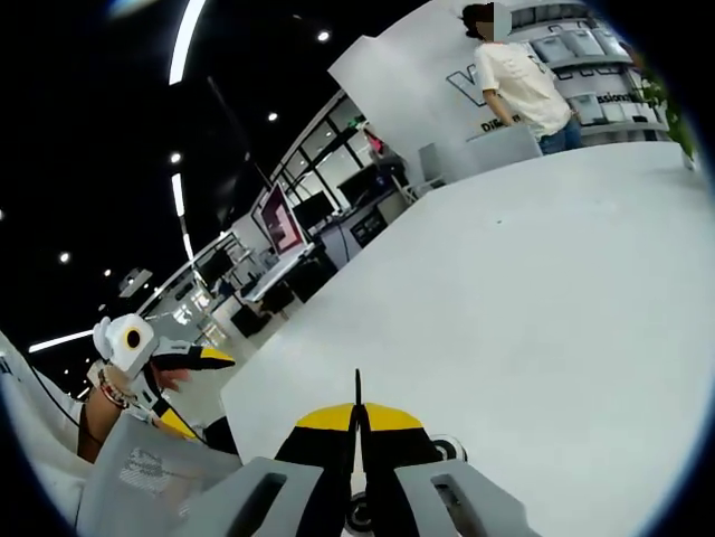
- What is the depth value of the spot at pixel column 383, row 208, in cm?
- 232.4 cm.
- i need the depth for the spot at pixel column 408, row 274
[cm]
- 44.7 cm.
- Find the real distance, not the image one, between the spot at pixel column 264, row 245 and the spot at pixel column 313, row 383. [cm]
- 506.8 cm.
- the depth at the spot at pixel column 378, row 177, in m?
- 2.422 m.
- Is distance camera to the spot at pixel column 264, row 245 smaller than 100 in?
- No.
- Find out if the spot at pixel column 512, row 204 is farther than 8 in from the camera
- Yes.
